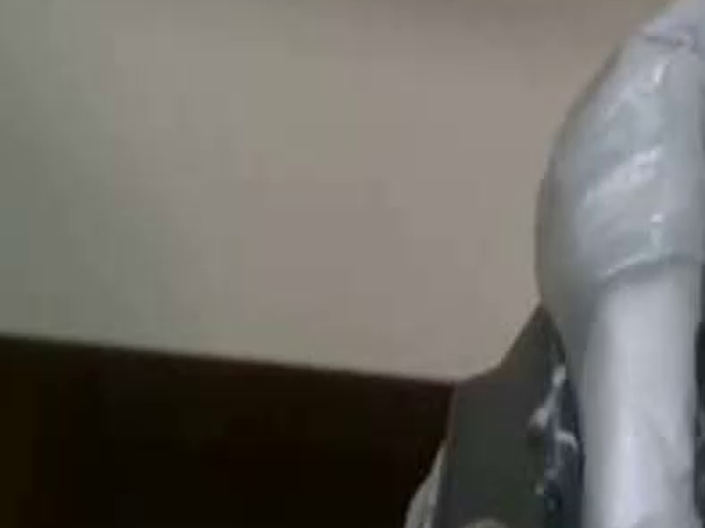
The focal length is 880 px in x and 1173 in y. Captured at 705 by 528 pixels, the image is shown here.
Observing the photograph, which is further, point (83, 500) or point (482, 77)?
point (83, 500)

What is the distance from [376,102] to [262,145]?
0.040 meters

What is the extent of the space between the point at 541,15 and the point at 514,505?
203 mm

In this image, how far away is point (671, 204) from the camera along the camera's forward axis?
119 millimetres

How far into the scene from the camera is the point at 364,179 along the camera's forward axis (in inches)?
12.07

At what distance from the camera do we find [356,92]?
0.977 feet

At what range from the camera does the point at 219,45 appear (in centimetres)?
29.7

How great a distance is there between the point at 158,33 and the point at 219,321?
0.251 ft

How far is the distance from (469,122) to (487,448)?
0.192 m

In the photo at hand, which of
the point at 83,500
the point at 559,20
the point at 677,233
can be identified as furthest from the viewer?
the point at 83,500

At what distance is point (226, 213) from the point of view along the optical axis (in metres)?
0.312

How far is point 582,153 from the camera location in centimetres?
12.9

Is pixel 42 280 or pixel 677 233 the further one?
pixel 42 280

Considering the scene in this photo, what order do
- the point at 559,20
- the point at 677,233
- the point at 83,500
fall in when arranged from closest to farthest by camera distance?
the point at 677,233, the point at 559,20, the point at 83,500

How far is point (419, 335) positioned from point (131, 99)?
4.45 inches

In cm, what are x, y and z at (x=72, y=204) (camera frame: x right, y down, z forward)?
(-8.9, -1.4, 31.4)

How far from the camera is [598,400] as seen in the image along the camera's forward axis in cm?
11.2

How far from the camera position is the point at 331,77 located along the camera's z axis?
297 millimetres

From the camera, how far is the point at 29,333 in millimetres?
331

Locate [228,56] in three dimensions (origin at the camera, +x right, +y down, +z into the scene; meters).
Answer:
(-0.038, -0.050, 0.297)

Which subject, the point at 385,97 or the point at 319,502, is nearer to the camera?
the point at 385,97

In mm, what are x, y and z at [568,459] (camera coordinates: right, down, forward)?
(29, 20, 114)

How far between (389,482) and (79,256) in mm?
378
